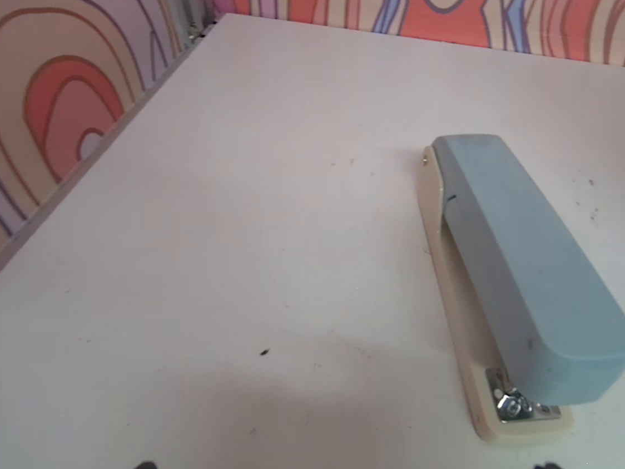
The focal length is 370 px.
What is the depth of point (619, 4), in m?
0.35
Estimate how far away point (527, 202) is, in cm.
16.5
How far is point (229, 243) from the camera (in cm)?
22.1
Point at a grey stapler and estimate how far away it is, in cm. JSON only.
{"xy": [538, 324], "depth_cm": 12.5}
